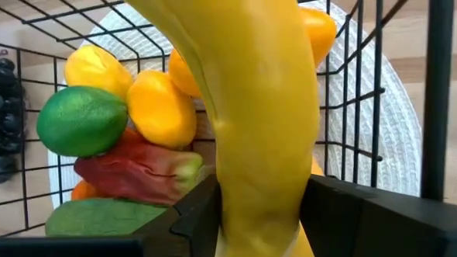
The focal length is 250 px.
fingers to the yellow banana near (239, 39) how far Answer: 62 mm.
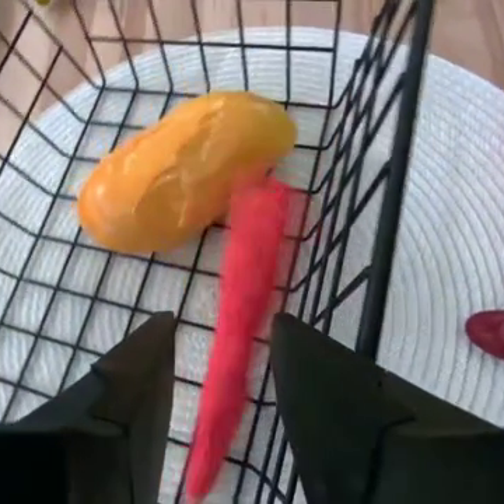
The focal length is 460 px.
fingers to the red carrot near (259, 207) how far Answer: 125 mm.
